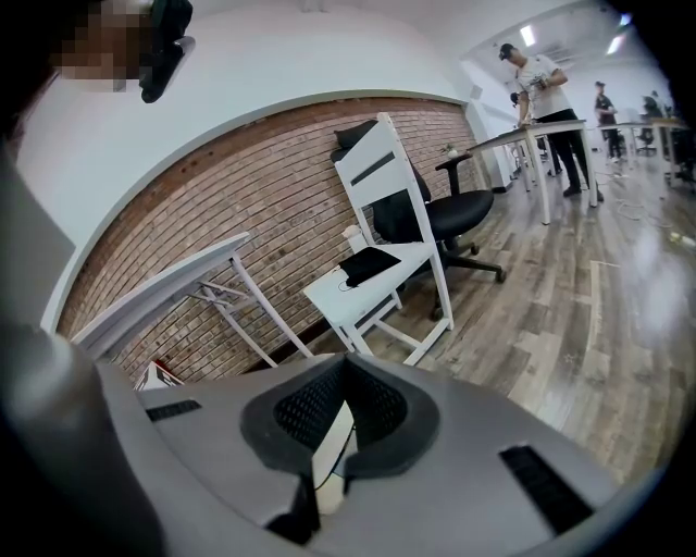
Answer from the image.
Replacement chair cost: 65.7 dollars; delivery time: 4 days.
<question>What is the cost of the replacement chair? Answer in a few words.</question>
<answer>65.7 dollars</answer>
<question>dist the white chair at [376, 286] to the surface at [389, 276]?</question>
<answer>Approx. 4.6 cm.</answer>
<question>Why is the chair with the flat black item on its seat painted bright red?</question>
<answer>That chair is white, not red.</answer>
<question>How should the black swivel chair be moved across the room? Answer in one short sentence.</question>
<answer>Push it gently by the backrest so that it rolls on its wheels.</answer>
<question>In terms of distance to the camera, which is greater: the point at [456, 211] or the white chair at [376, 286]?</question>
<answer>The point at [456, 211].</answer>
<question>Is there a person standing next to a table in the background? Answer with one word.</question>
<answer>Yes</answer>
